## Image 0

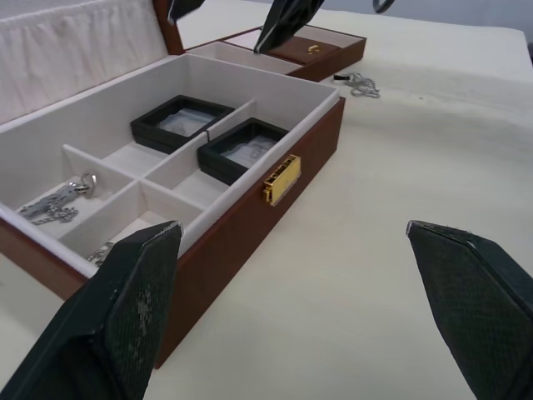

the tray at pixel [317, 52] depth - 409 mm
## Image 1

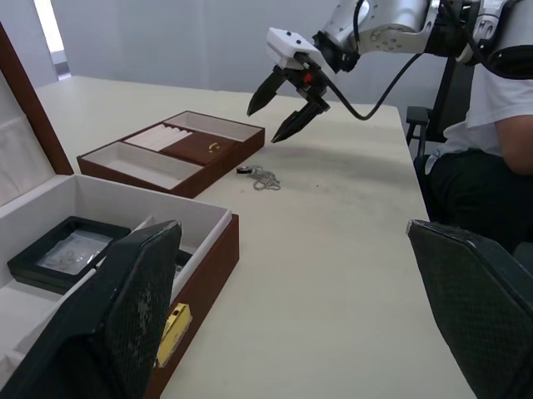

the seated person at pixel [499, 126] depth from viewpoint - 727 mm
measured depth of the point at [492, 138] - 805 mm
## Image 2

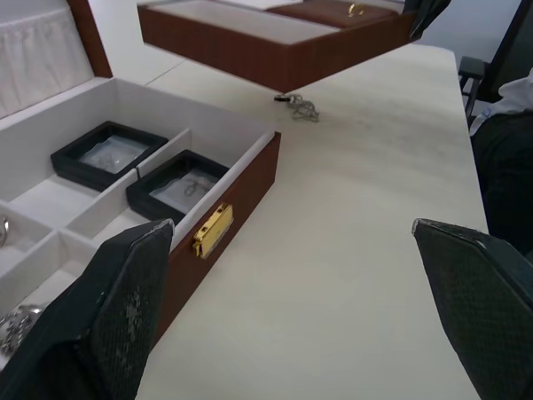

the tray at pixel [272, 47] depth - 203 mm
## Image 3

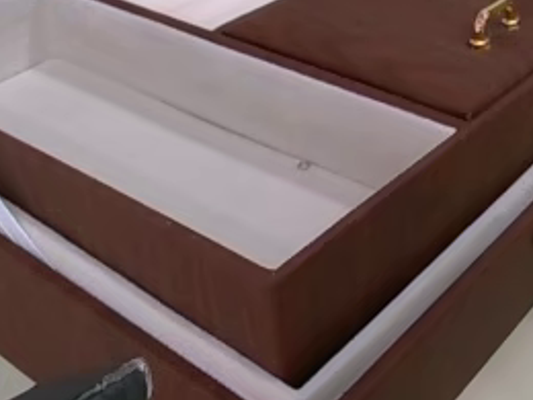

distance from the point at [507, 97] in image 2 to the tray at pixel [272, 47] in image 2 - 905 mm
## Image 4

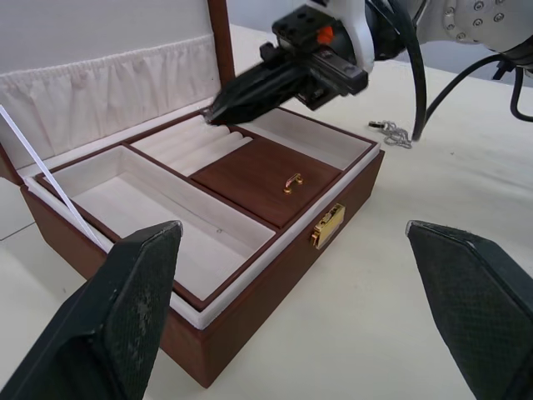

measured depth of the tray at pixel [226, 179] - 231 mm
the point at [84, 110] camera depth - 250 mm
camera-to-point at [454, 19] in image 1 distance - 348 mm
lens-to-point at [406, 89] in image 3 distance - 223 mm
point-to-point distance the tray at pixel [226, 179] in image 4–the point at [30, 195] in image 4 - 127 mm
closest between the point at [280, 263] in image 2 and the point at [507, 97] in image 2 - The point at [280, 263] in image 2
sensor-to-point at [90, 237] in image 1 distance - 296 mm
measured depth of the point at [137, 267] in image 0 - 68 mm
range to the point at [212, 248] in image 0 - 161 mm
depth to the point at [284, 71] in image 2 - 204 mm
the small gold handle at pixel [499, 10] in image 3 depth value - 252 mm
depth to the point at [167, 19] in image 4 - 287 mm
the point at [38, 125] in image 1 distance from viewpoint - 291 mm
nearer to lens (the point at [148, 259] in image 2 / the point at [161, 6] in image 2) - The point at [148, 259] in image 2
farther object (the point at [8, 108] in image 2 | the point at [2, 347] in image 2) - The point at [8, 108] in image 2
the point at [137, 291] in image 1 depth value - 68 mm
